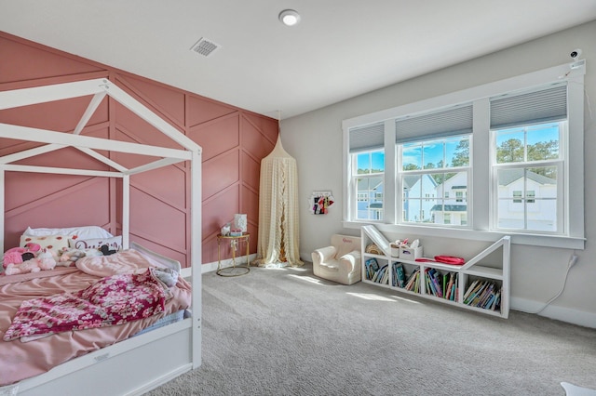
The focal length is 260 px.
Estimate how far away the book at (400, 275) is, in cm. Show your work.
Endpoints: (399, 262), (399, 287)
True size: about 30.5 cm
Size in pixels = 287 - 262 = 25 px
Distance = focal length * true size / size in pixels = 260 * 30.5 / 25 = 317.2 cm
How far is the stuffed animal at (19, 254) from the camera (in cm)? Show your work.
Endpoints: (2, 260), (40, 248)
True size: about 33.5 cm
Size in pixels = sqrt((40 - 2)^2 + (260 - 248)^2) = 40 px
Distance = focal length * true size / size in pixels = 260 * 33.5 / 40 = 217.8 cm
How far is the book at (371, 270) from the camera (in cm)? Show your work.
Endpoints: (369, 258), (371, 280)
True size: about 29.4 cm
Size in pixels = sqrt((371 - 369)^2 + (280 - 258)^2) = 22 px
Distance = focal length * true size / size in pixels = 260 * 29.4 / 22 = 347.5 cm
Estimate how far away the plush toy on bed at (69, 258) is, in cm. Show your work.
Endpoints: (57, 257), (85, 255)
True size: about 25.5 cm
Size in pixels = sqrt((85 - 57)^2 + (257 - 255)^2) = 28 px
Distance = focal length * true size / size in pixels = 260 * 25.5 / 28 = 236.8 cm
